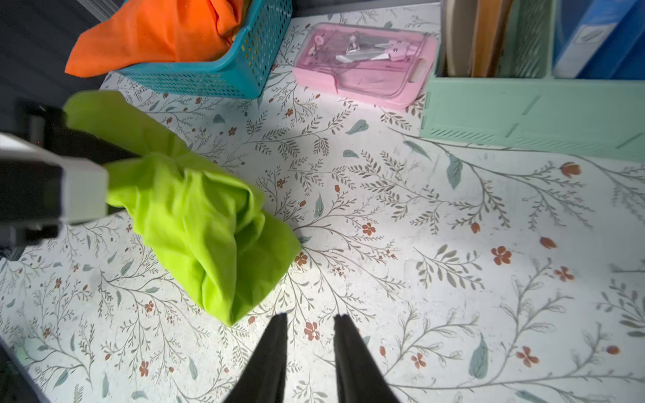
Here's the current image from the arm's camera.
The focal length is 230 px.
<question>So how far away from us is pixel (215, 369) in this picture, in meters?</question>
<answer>Roughly 0.285 meters from the viewpoint.</answer>
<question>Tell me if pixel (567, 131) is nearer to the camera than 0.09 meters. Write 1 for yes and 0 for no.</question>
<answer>0</answer>
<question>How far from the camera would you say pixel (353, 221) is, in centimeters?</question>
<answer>Looks like 28.3 centimeters.</answer>
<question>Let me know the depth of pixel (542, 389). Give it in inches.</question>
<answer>Looks like 7.7 inches.</answer>
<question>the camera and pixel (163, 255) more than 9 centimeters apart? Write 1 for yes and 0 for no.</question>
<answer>1</answer>
